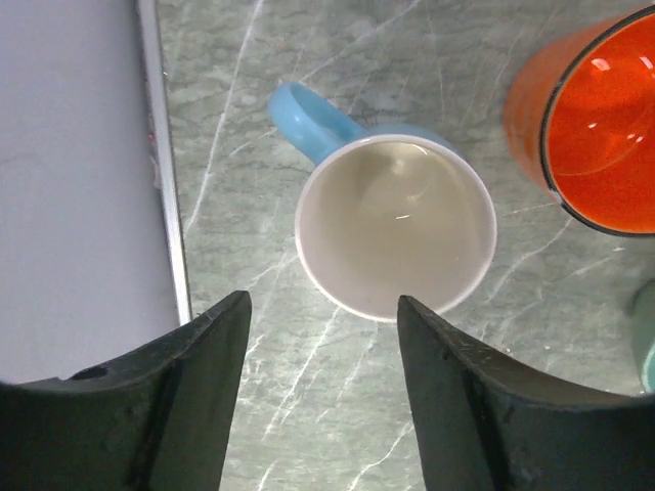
<question>Which way would a fan aimed from the light blue mug at pixel [396, 215] at the large orange mug at pixel [578, 118] push the air, left or right as seen by the camera?</question>
<answer>right</answer>
<question>If the arm must approach the large orange mug at pixel [578, 118] from the side without crossing over the light blue mug at pixel [396, 215] in the image, should it come from the right or left?</question>
<answer>right</answer>
<question>In OpenGL-style texture coordinates with v = 0 at the bottom of the image, which has the greater v, the light blue mug at pixel [396, 215] or the large orange mug at pixel [578, 118]?</question>
<answer>the large orange mug</answer>
